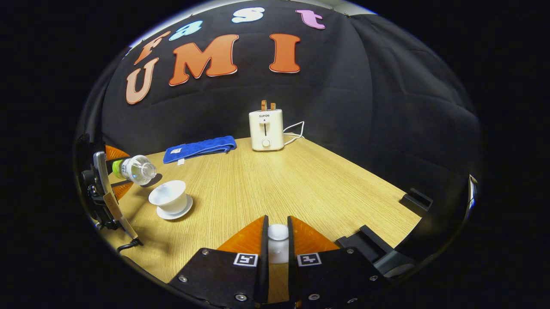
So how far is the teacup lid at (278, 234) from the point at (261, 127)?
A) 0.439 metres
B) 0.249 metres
A)

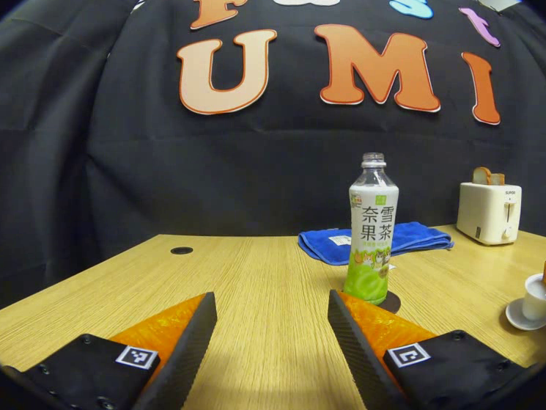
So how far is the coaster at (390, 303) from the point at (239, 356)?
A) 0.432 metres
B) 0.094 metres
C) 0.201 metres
C)

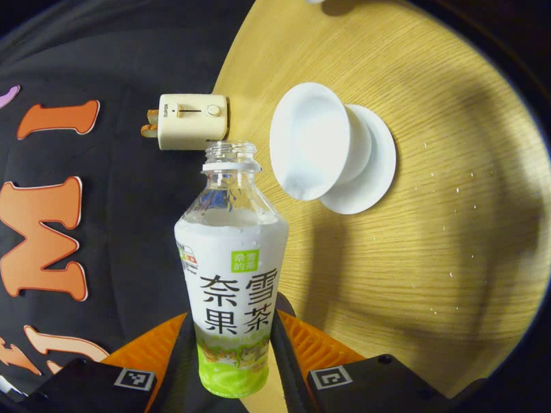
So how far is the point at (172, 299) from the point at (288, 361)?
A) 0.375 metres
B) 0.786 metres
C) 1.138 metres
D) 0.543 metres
D)

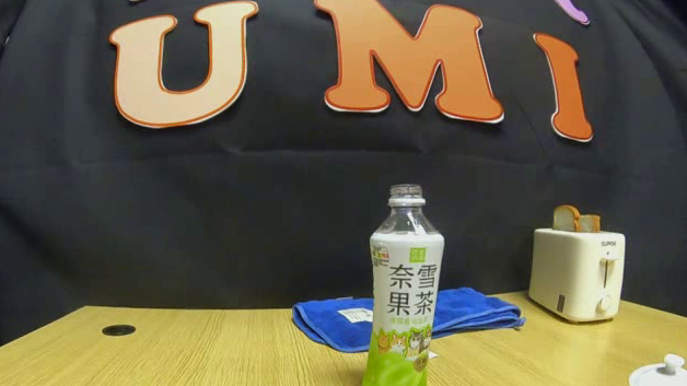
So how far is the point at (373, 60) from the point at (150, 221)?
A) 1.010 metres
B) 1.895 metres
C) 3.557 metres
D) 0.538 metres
D)

